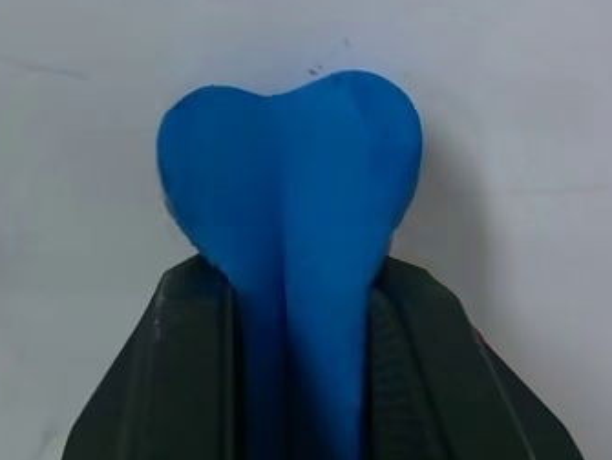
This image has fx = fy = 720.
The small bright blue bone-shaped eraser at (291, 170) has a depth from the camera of 9.0 cm.
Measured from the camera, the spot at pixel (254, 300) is 8.4 cm away.
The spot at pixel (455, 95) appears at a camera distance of 11.0 cm.
